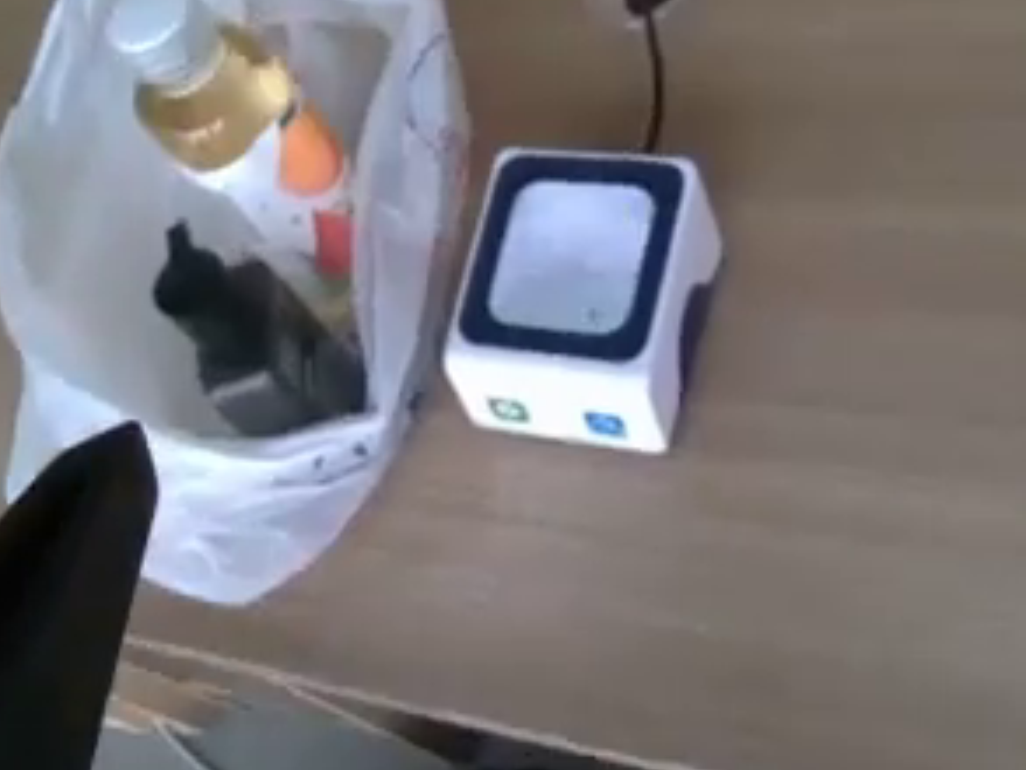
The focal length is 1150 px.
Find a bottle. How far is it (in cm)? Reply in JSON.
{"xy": [225, 117], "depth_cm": 46.4}
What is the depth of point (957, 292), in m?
0.492
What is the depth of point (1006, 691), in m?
0.426
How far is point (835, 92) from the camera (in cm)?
54.8
